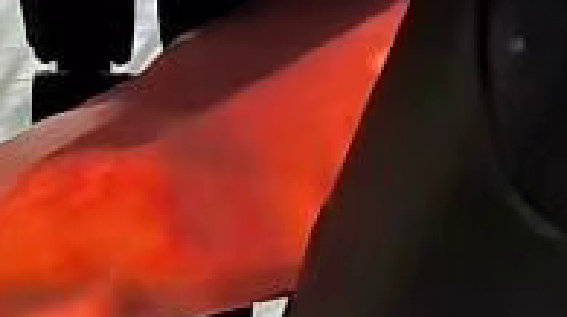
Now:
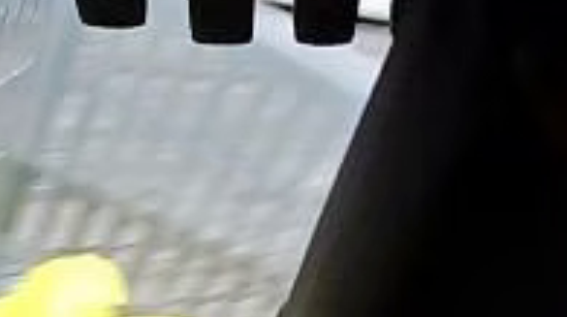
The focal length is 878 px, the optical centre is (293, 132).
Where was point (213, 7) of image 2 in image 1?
moved
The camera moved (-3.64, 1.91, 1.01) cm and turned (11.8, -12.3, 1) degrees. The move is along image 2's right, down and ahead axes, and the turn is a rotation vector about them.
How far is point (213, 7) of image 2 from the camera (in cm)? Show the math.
In image 1: it moved, so can't triangulate
Estimated depth ≈ 15.3 cm
